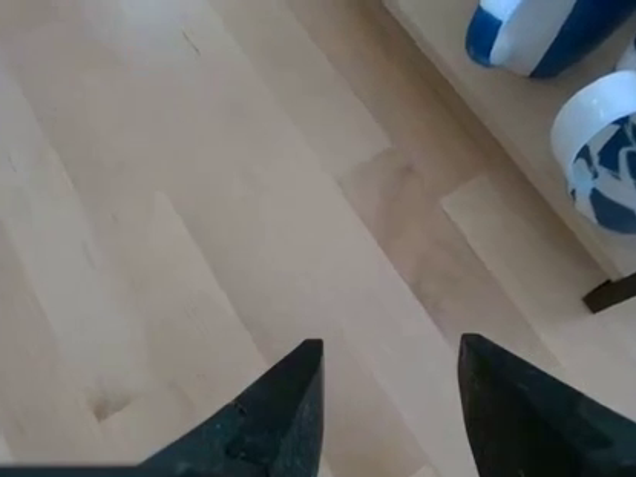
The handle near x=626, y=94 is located 14 cm from the end effector's fingertips.
